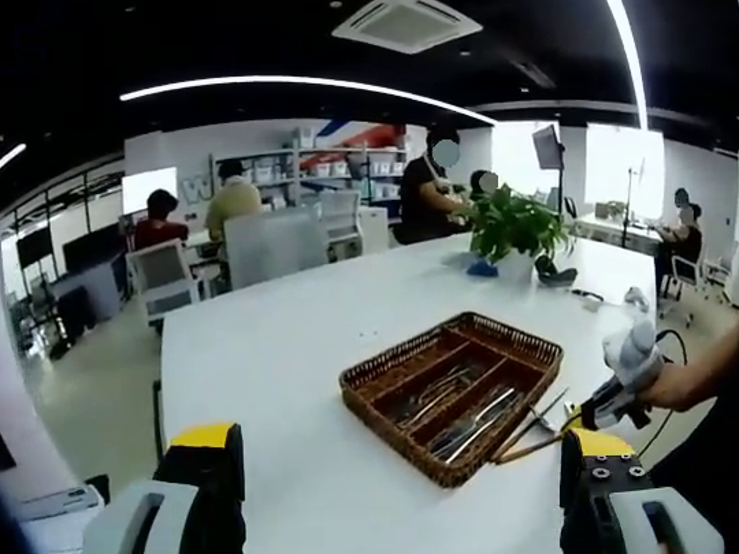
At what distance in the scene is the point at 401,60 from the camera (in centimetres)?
329.4

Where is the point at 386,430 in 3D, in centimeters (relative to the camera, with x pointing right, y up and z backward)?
(1.9, -20.8, -35.4)

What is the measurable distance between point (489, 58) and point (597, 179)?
2960 millimetres

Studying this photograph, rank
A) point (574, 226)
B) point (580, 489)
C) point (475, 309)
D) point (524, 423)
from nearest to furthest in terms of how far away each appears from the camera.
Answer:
point (580, 489), point (524, 423), point (475, 309), point (574, 226)

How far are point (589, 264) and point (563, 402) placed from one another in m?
1.014

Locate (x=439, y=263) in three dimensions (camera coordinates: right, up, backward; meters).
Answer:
(0.287, 0.057, -1.156)

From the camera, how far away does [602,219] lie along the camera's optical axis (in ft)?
9.779

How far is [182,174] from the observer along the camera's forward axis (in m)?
4.168

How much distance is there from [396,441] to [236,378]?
14.39 inches

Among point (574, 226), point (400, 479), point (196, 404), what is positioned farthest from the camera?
point (574, 226)

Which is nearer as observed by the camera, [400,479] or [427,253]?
[400,479]

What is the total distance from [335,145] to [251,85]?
2248mm

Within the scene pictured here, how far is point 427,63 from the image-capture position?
3360 mm

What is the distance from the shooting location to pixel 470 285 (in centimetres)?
92.1

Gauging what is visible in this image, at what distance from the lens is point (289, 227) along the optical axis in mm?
1275

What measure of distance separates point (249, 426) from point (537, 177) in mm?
5930

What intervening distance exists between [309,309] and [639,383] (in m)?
0.783

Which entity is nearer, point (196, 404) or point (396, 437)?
point (396, 437)

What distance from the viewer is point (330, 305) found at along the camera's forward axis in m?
0.843

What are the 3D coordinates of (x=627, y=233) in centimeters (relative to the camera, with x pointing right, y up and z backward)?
(274.4, 52.9, -216.8)

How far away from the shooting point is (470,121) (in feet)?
18.451

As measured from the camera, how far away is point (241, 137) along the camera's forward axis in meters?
4.528

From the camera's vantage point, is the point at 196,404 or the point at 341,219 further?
the point at 341,219
